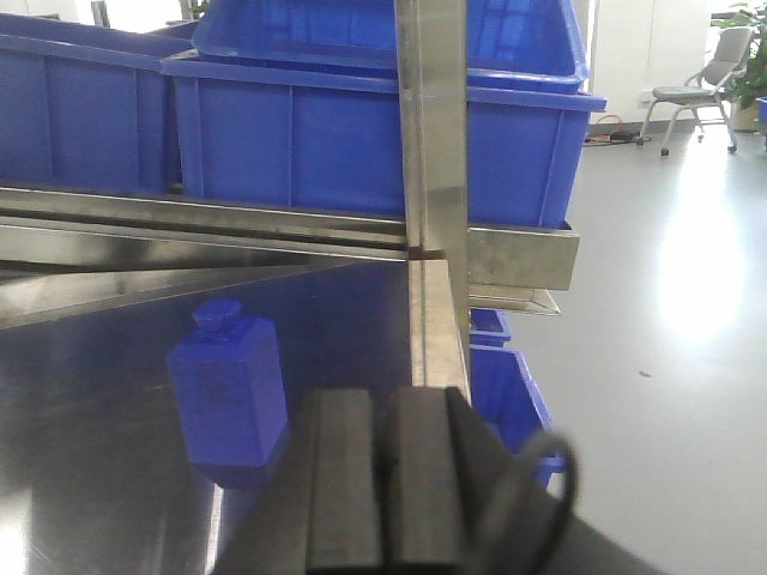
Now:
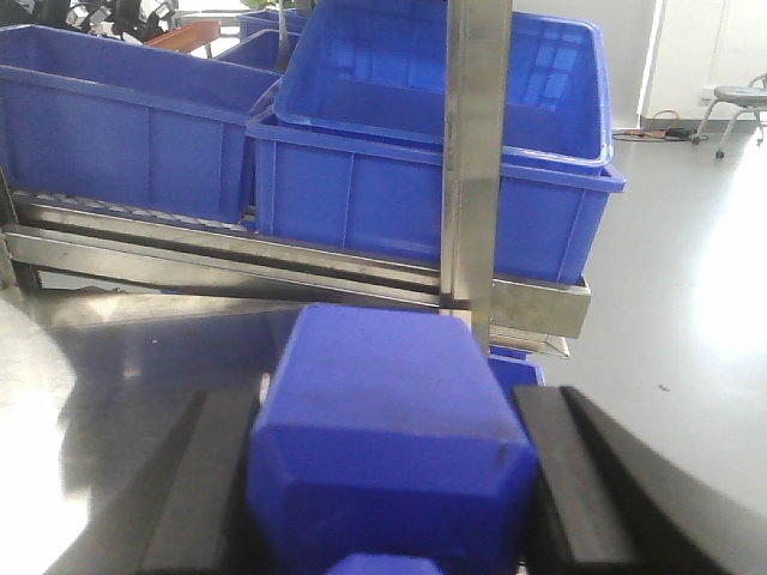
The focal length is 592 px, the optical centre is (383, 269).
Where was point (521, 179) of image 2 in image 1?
[490, 103]
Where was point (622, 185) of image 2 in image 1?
[605, 100]
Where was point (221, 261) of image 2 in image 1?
[143, 231]
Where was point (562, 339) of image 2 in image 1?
[550, 296]
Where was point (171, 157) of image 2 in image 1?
[77, 117]
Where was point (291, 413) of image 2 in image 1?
moved
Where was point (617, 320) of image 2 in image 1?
[588, 312]
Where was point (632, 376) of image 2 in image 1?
[610, 366]
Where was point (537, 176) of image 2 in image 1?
[508, 99]
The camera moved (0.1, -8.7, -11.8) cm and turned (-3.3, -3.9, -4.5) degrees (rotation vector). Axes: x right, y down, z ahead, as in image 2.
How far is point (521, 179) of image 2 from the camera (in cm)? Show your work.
In image 1: (490, 103)
Lens distortion: small
Corrected for the turn = (490, 103) rotated by (3.3, 3.9, 4.5) degrees = (549, 74)
Shift in y = 74 - 179 = -105 px
Pixels from centre = 74 - 269 = -195 px
Depth = (focal length * move down - pixels from centre * move ahead) / shift = (592 * (-8.7) - (-195) * (-11.8)) / (-105) = (-5150.4 - 2301) / (-105) = -7451.4 / (-105) = 71.0 cm
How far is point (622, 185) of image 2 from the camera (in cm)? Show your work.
In image 1: (605, 100)
Lens distortion: small
Corrected for the turn = (605, 100) rotated by (3.3, 3.9, 4.5) degrees = (671, 77)
Shift in y = 77 - 185 = -108 px
Pixels from centre = 77 - 269 = -192 px
Depth = (focal length * move down - pixels from centre * move ahead) / shift = (592 * (-8.7) - (-192) * (-11.8)) / (-108) = (-5150.4 - 2265.6) / (-108) = -7416 / (-108) = 68.7 cm
